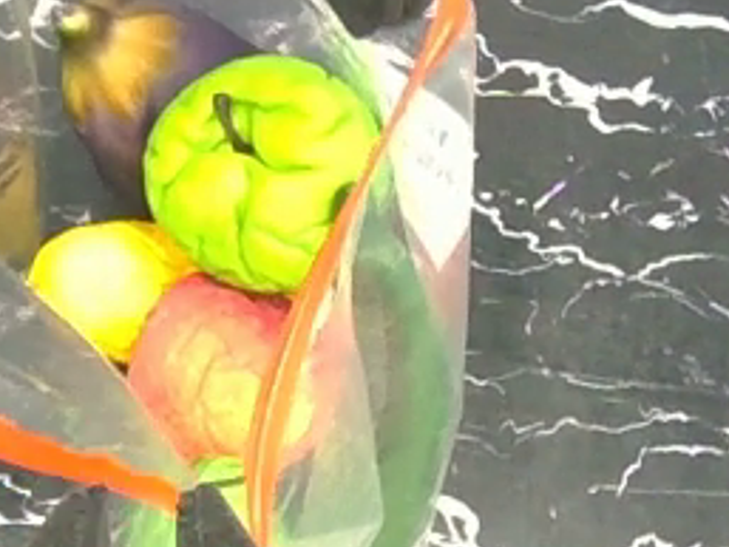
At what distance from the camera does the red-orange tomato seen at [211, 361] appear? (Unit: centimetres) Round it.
The camera is separated from the red-orange tomato seen at [211, 361] by 36 cm.
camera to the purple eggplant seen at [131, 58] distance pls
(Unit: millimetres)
In this image, the depth of the purple eggplant seen at [131, 58] is roughly 356 mm.
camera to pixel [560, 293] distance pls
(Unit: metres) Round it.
From the viewpoint of this photo, pixel [560, 293] is 0.50 m away.
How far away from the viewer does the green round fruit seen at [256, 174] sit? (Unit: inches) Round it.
Seen from the camera, the green round fruit seen at [256, 174] lies at a depth of 13 in.
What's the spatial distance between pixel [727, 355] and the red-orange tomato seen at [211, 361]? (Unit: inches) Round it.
The Euclidean distance from pixel [727, 355] to the red-orange tomato seen at [211, 361] measures 9 in.
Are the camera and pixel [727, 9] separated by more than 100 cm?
no
